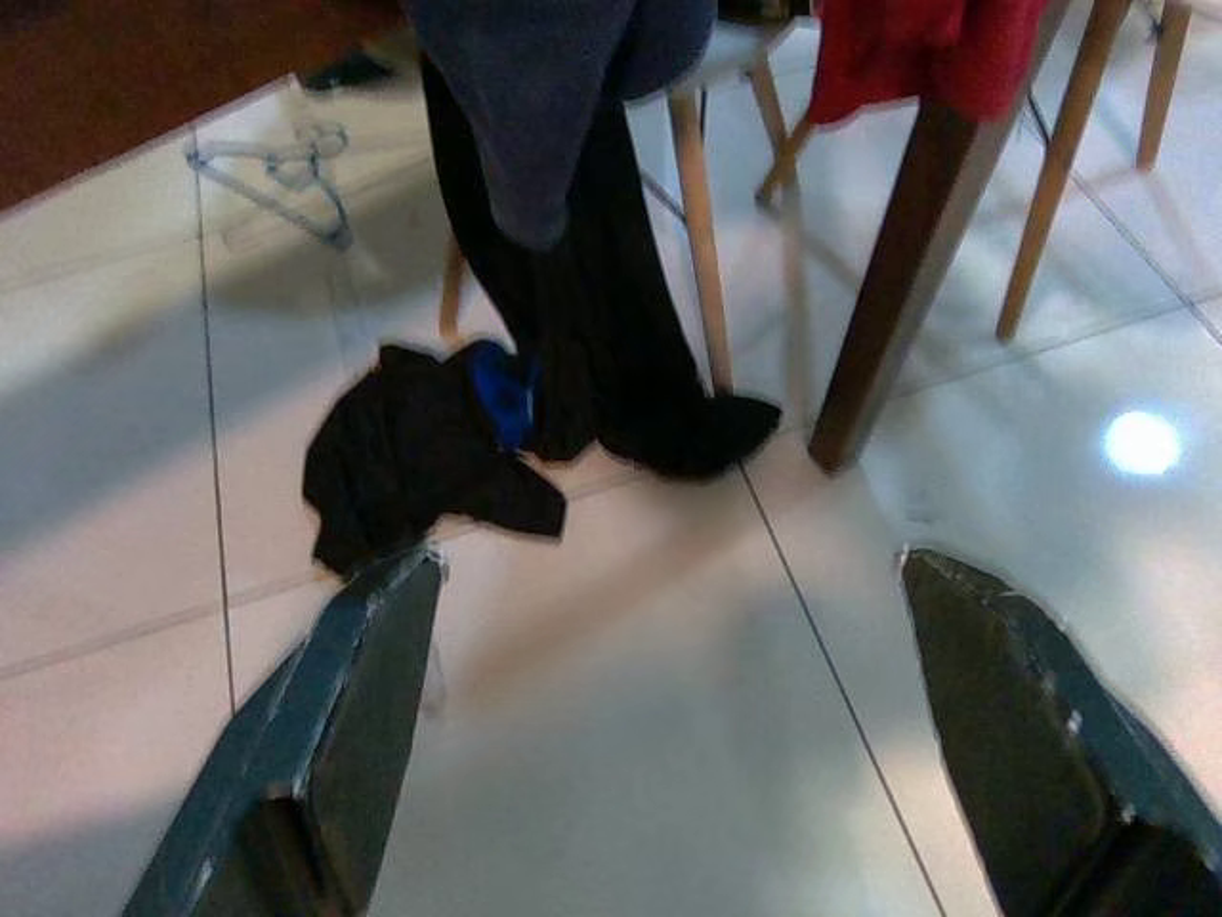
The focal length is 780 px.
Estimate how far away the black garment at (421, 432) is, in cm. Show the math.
Real size ≈ 20.9 cm
Edge pixels: (406, 348), (437, 517)
Apparent size = √((437 − 406)² + (517 − 348)²) = 172 px
Depth = focal length × real size ÷ apparent size = 780 × 20.9 ÷ 172 = 94.8 cm
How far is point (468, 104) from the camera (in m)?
0.21
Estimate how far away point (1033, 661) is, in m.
0.08
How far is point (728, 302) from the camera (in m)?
0.99
